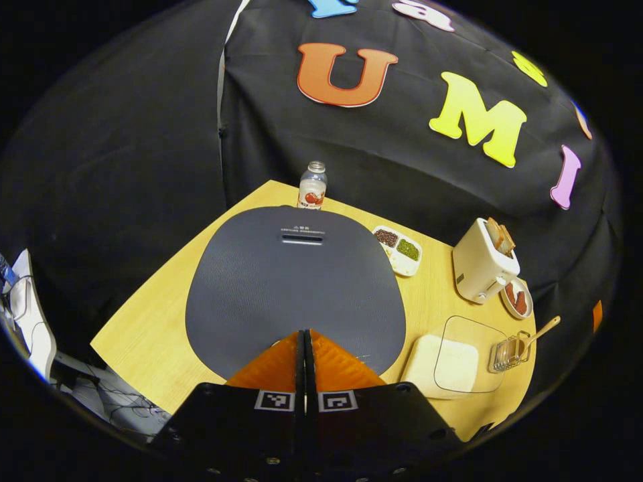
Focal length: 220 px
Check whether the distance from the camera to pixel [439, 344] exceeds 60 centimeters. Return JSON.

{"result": false}

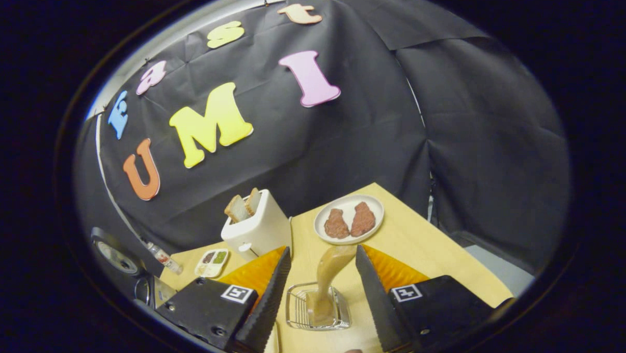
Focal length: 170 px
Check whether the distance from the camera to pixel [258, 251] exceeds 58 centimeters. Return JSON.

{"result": false}

